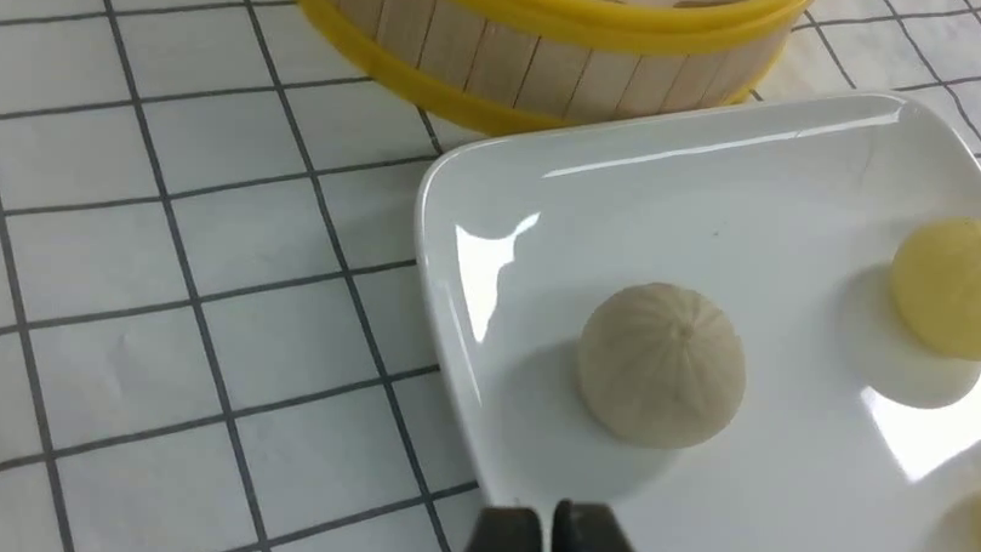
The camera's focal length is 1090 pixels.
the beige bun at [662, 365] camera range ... 31 cm
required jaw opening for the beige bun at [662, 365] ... 5 cm
